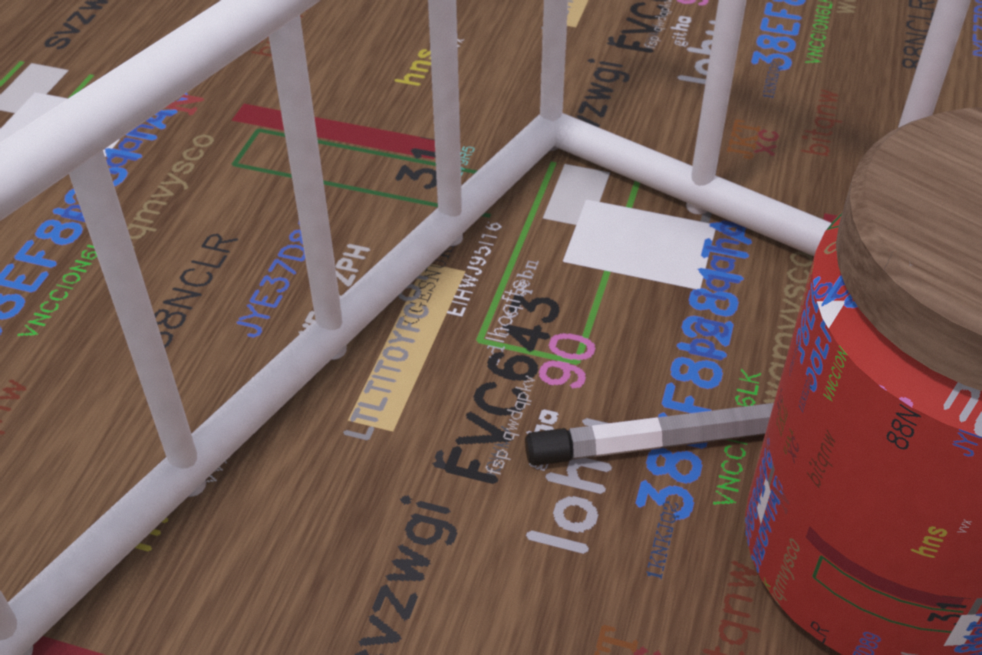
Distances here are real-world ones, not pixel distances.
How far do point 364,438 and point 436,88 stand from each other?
3.51 inches

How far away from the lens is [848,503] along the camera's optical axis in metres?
0.212

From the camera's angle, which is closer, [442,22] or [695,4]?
[442,22]

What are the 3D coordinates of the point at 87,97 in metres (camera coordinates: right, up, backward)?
(-0.069, 0.039, -0.199)

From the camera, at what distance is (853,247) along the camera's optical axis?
192 millimetres

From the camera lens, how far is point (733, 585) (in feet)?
0.850

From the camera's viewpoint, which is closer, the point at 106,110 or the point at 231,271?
the point at 106,110

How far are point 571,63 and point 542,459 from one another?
0.169 metres

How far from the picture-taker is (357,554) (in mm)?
265

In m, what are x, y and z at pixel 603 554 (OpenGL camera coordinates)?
(0.025, -0.051, -0.265)

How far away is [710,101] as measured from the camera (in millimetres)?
314

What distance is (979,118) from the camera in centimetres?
20.6

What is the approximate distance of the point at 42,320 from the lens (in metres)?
0.314

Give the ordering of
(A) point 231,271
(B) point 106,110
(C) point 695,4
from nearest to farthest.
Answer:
(B) point 106,110 → (A) point 231,271 → (C) point 695,4

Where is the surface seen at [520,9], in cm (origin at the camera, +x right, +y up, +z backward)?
(1.0, 11.3, -41.7)

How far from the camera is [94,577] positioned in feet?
0.828

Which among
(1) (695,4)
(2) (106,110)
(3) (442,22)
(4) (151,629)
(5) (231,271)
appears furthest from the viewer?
(1) (695,4)

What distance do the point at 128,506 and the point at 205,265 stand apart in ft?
0.293

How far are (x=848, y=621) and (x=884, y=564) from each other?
0.91 inches

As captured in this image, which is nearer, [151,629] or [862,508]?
[862,508]

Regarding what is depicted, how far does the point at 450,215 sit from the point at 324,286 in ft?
0.177

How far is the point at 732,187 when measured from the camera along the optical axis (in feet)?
1.091

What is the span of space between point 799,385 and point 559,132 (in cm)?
15.8
